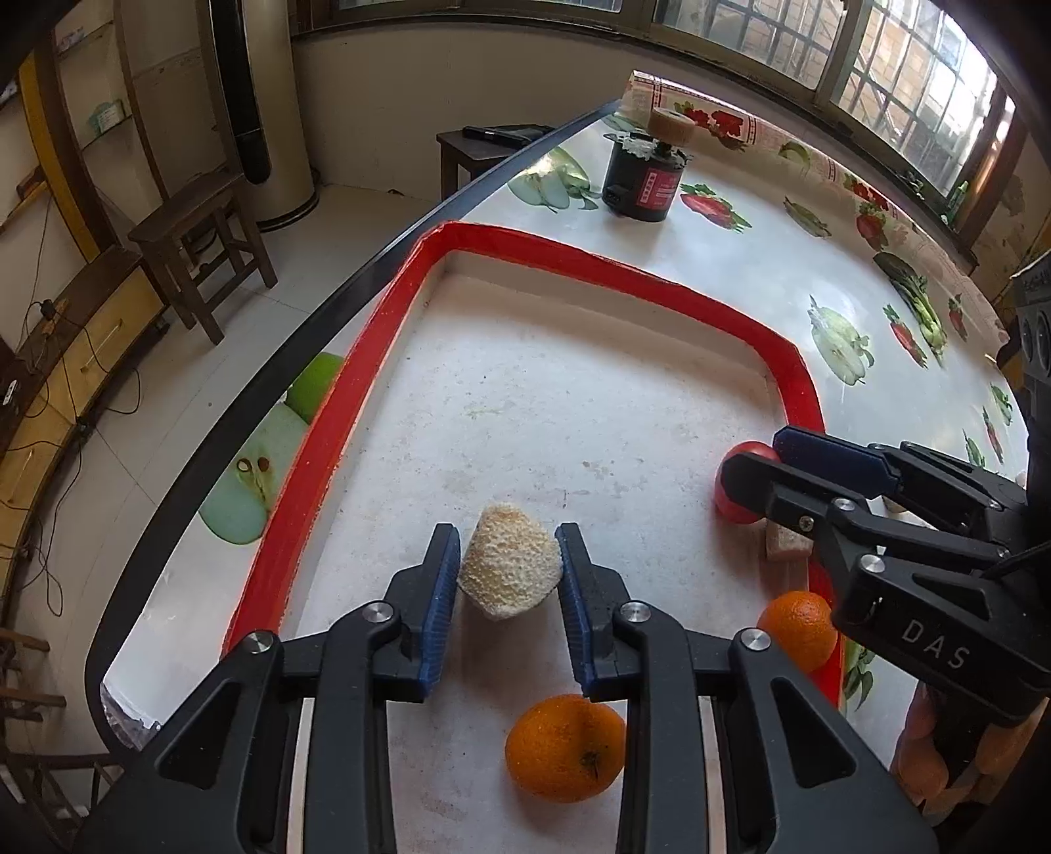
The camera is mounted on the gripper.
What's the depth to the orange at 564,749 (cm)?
Looks like 8.0 cm.
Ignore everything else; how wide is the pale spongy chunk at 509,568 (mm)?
Around 28 mm across.
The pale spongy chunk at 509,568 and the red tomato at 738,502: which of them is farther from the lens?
Farther: the red tomato
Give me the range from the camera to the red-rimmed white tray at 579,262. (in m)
Roughly 0.181 m.
